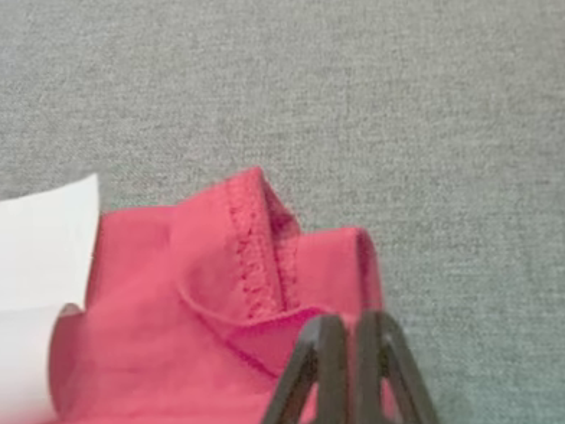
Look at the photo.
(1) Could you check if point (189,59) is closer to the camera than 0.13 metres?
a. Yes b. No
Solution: b
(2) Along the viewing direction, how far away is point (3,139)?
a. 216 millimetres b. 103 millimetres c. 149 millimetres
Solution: a
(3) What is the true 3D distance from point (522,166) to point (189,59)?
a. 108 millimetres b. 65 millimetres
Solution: a
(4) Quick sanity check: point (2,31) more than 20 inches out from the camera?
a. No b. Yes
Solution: a
